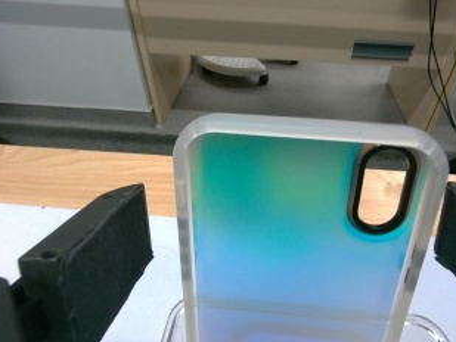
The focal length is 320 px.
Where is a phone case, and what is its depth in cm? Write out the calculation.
Position in the image: (300, 243)
Edges: (179, 232), (428, 240)
Size in pixels = √((428 - 179)² + (240 - 232)²) = 249 px
True size ≈ 7.6 cm
Depth = focal length × true size / size in pixels = 320 × 7.6 / 249 = 9.8 cm
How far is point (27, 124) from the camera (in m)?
1.425
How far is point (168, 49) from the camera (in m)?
1.243
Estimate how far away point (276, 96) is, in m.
1.694
